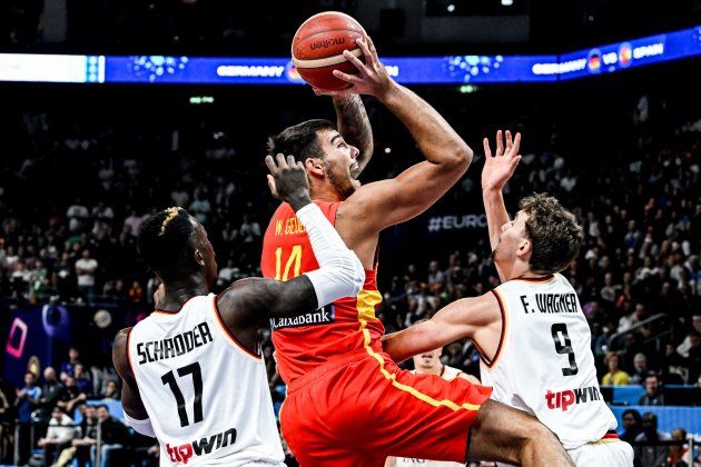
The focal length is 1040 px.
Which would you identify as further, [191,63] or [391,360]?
[191,63]

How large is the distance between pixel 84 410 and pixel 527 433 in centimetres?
1062

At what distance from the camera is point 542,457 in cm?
425

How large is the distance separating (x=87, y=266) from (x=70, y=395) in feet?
19.7

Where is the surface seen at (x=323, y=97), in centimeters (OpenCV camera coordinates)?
(-75, -374, 2866)

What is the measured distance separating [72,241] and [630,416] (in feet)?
47.0

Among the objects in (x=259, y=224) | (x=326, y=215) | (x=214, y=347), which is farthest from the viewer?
(x=259, y=224)

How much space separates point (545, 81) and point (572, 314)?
2154 cm

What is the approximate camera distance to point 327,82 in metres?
5.14

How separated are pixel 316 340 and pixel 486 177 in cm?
173

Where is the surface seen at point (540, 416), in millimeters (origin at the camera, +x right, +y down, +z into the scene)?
(885, 854, 4875)

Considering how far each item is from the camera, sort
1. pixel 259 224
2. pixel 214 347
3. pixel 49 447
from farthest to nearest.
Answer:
pixel 259 224, pixel 49 447, pixel 214 347

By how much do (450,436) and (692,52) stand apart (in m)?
19.4

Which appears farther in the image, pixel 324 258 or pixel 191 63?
pixel 191 63

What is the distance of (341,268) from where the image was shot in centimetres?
414

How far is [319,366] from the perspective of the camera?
4746 millimetres

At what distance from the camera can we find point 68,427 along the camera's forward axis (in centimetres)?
1376

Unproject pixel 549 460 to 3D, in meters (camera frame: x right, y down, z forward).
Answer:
(0.80, 0.92, 4.22)

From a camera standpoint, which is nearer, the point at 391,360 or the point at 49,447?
the point at 391,360

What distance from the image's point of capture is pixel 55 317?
18078 mm

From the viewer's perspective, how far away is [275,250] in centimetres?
507

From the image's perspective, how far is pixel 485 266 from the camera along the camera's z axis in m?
20.6

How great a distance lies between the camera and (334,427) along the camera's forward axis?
4.59 metres
